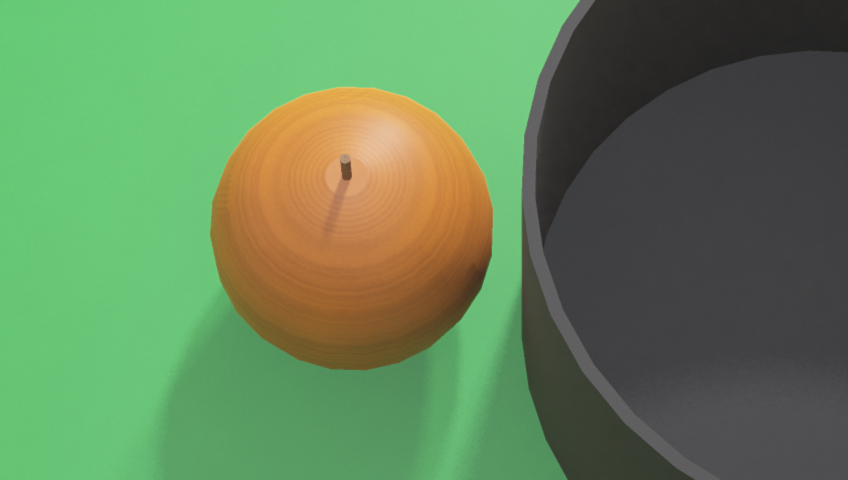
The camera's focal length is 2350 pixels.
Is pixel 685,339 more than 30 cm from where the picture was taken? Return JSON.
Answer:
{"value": true}
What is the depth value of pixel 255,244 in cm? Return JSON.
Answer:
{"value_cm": 56.8}
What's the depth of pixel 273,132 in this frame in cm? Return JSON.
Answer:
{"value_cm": 57.6}
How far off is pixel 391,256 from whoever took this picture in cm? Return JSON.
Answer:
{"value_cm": 56.2}
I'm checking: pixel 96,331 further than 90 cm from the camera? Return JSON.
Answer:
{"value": false}
